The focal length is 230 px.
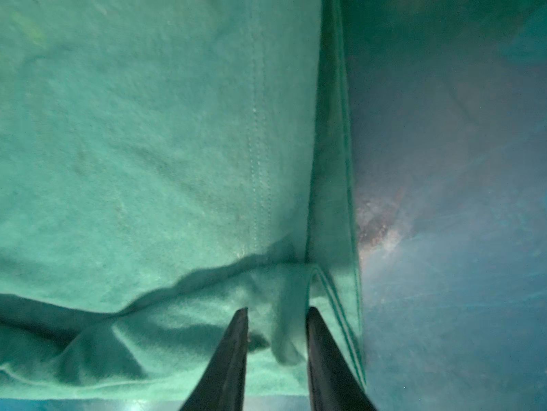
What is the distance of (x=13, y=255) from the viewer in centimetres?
12.4

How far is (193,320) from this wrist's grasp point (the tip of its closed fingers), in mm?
51

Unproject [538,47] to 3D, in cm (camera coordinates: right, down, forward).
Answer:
(7.9, -4.4, 6.7)

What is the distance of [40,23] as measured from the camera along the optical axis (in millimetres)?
77

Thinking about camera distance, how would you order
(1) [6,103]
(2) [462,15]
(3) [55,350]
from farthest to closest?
(3) [55,350], (1) [6,103], (2) [462,15]

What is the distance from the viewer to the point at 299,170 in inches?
3.60

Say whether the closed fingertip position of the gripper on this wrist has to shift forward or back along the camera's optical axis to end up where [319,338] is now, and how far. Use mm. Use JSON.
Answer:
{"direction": "back", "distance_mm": 19}

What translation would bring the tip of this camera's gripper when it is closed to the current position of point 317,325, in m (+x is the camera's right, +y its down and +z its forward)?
(0.017, -0.007, -0.014)

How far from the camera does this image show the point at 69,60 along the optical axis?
0.08 m

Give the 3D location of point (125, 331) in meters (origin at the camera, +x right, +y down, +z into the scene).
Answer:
(-0.083, 0.065, 0.131)

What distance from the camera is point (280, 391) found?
144mm

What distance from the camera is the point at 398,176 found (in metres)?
0.09

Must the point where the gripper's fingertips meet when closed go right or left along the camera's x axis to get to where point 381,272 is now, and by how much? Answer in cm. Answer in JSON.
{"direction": "right", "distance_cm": 5.1}

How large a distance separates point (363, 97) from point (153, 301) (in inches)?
5.47

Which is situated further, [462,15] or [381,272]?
[381,272]

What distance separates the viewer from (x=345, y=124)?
0.276 feet

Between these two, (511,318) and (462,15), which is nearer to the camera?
(462,15)

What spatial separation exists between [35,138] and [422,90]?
15.2 centimetres

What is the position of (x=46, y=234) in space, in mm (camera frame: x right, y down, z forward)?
(-115, 13, 116)

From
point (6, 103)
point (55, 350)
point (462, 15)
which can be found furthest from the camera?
point (55, 350)

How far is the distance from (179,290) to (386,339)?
111 millimetres

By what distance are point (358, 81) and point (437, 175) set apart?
1.74 inches

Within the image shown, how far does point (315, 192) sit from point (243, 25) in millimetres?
61

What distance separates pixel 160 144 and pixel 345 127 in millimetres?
71

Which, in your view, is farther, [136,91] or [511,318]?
[511,318]

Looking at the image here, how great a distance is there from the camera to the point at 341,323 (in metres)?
0.12

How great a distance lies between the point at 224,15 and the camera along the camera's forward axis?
0.230 feet
